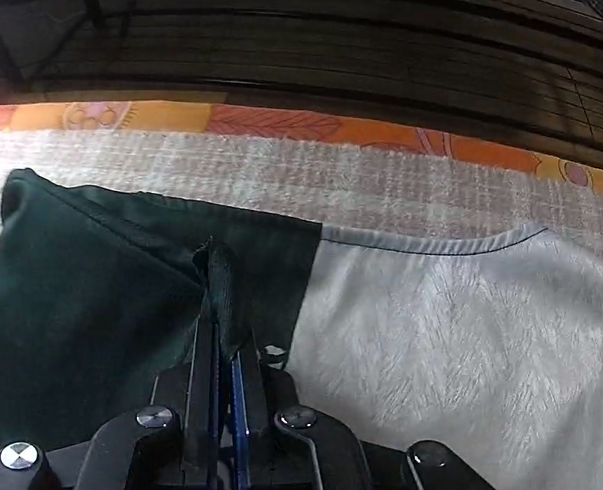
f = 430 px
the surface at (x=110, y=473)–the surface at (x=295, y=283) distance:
13.0 cm
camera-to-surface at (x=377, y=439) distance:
15.3 cm
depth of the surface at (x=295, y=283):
18.4 cm
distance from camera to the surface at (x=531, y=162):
22.3 cm
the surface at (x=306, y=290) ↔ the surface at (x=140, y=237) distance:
7.6 cm
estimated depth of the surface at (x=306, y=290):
18.4 cm
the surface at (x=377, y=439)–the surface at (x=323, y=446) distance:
9.1 cm
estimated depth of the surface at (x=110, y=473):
5.9 cm
